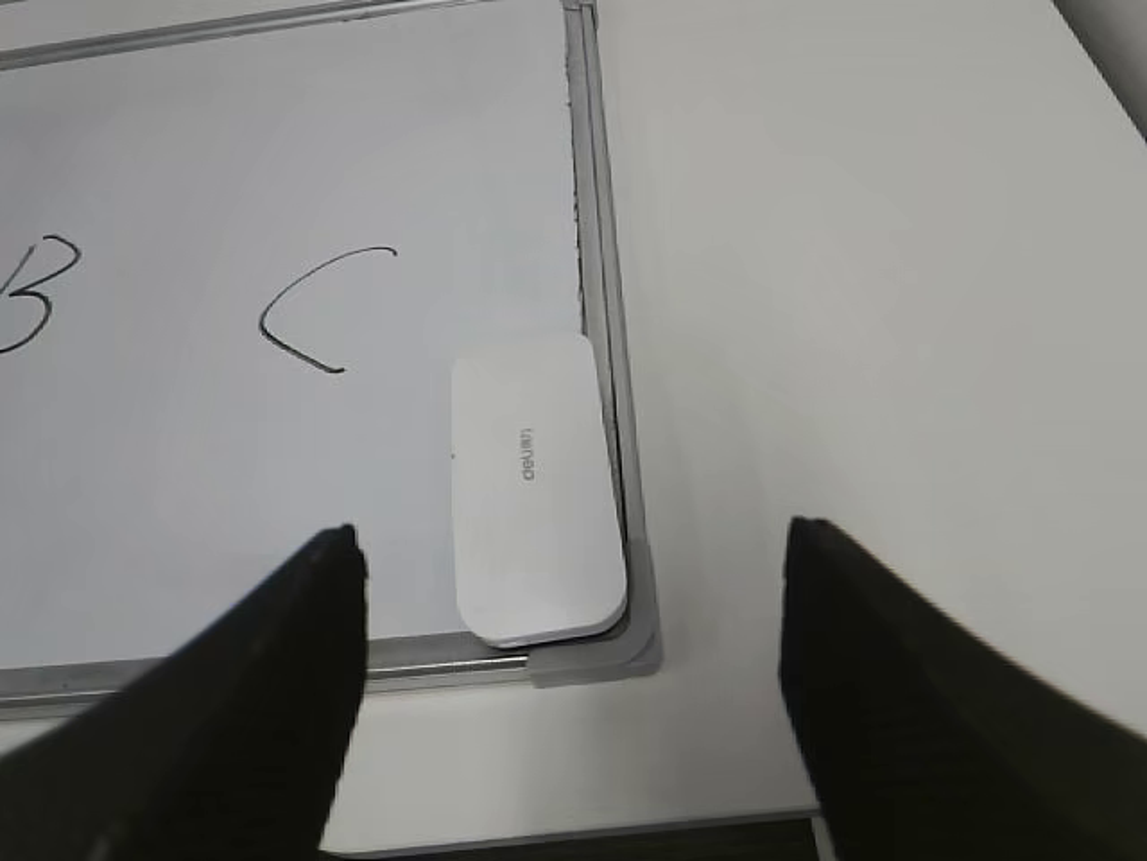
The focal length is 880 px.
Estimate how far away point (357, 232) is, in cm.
46.1
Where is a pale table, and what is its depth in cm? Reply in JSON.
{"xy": [861, 269], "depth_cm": 41.9}
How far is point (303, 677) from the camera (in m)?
0.096
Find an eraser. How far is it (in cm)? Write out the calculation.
Location: (533, 487)
Opposite edges: (452, 502), (612, 479)
Apparent span = √((612 − 452)² + (502 − 479)²) = 162 px
True span ≈ 6.3 cm
Depth = focal length × true span ÷ apparent span = 880 × 6.3 ÷ 162 = 34.2 cm
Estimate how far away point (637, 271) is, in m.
0.435
